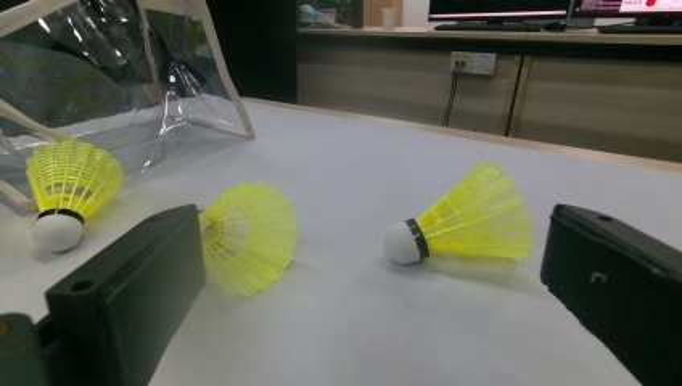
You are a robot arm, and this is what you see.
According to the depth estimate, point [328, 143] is 431 millimetres from the camera.
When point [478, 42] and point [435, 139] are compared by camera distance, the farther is point [478, 42].
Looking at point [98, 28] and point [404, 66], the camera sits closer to point [98, 28].
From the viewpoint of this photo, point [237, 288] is 207 millimetres away.
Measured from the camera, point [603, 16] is 1461 millimetres away.
